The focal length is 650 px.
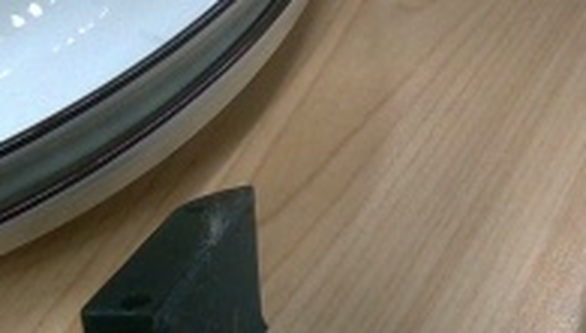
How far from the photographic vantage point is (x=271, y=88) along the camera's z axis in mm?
131

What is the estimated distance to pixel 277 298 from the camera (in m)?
0.107

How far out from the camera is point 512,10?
0.443ft

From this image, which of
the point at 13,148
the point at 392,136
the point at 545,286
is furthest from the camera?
the point at 392,136

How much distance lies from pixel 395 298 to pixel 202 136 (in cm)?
4.8

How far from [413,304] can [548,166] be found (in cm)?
3.7

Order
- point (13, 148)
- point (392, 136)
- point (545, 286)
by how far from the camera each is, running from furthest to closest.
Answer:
point (392, 136) → point (545, 286) → point (13, 148)

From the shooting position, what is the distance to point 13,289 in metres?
0.115

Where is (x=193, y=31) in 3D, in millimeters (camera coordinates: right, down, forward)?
(-12, -17, 86)

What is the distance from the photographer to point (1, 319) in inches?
4.43

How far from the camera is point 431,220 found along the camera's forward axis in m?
0.111

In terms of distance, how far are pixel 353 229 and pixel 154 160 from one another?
0.117 ft

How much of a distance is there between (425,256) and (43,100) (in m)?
0.072

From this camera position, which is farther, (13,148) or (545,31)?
(545,31)

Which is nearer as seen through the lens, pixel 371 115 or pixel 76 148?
pixel 76 148

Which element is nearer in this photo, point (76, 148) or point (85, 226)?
point (76, 148)

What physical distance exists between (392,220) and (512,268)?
2.2 cm

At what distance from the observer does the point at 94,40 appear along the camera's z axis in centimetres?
13.1

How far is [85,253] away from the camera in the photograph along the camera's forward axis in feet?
0.384

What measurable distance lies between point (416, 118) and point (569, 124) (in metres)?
0.029

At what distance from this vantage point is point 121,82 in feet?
0.272

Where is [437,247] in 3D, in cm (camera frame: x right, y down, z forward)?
(2.5, 1.4, 10.8)

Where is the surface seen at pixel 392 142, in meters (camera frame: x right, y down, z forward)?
(0.019, -0.004, 0.121)
